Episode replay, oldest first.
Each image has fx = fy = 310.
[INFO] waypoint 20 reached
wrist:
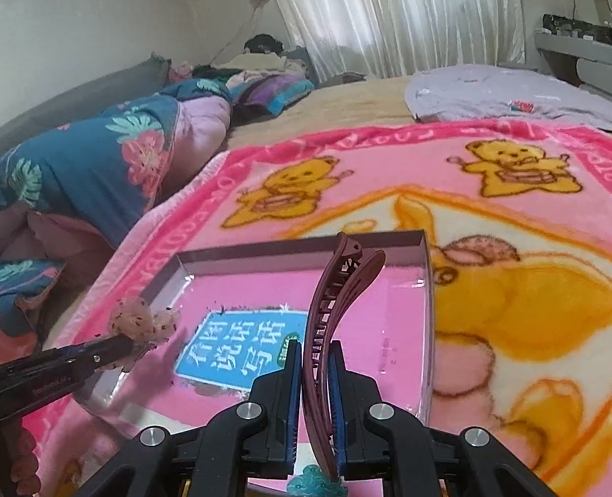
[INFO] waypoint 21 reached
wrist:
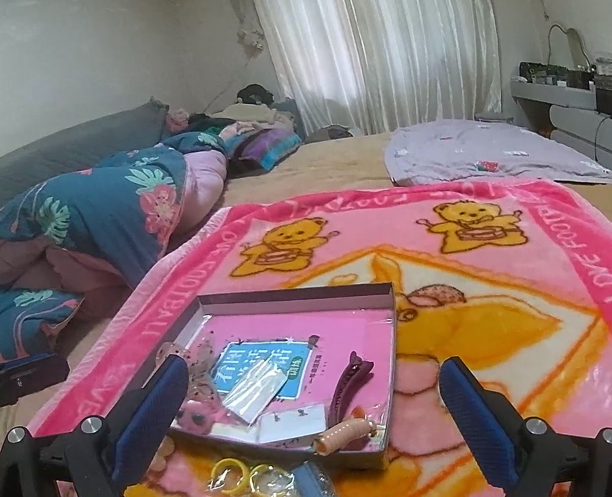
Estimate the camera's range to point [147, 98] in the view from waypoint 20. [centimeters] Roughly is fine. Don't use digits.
Seventy centimetres
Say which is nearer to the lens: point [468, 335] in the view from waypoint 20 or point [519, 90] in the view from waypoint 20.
Point [468, 335] in the view from waypoint 20
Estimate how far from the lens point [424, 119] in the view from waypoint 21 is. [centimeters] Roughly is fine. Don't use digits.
Two hundred forty centimetres
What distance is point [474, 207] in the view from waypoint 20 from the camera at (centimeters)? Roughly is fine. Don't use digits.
Thirty-three centimetres
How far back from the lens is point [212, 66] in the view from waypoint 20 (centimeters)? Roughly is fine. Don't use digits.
One hundred eighty-seven centimetres
